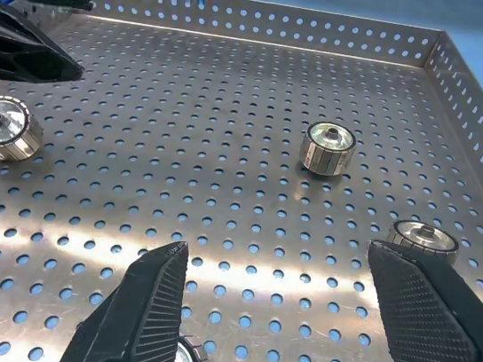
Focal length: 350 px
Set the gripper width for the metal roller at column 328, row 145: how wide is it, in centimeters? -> about 3.8 cm
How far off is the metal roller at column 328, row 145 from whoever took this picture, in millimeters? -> about 260 mm
